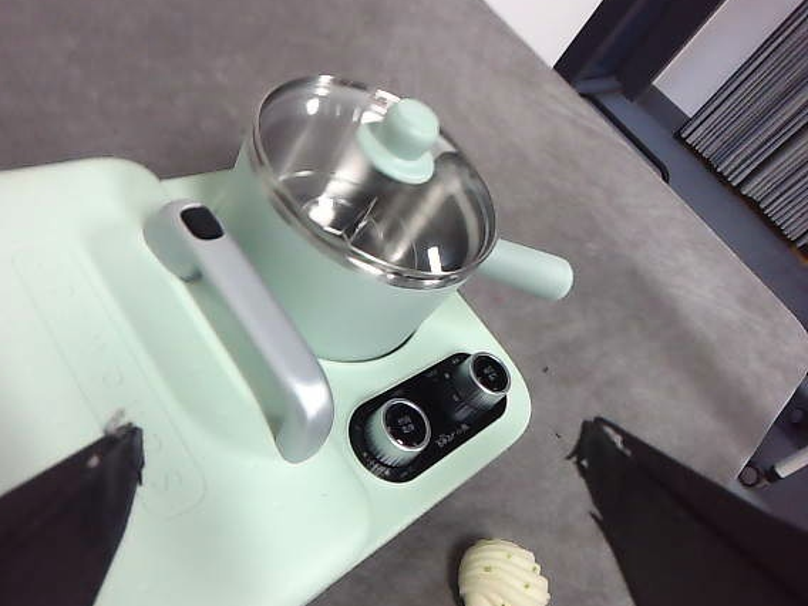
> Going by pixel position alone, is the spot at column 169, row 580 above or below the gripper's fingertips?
The spot at column 169, row 580 appears below the gripper's fingertips in the photo.
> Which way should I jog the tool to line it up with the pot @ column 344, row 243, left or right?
Pretty sure it's left.
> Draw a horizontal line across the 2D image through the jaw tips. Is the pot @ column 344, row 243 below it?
No.
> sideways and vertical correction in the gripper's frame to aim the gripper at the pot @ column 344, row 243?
It's 1.0 cm to the left and 2.2 cm down in the gripper's frame.
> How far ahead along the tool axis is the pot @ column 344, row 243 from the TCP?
Approximately 20.6 cm.
